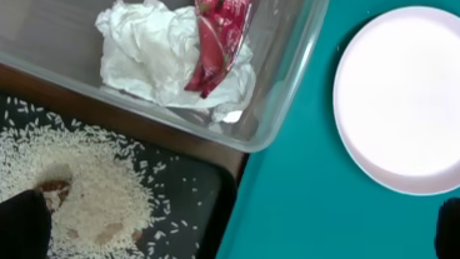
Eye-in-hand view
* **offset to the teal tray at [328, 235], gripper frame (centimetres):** right 8.2, down 24.9 and forward 21.5
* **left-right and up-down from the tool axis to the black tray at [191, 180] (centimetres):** left 5.0 and down 19.0
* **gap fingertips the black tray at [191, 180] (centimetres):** 30.1
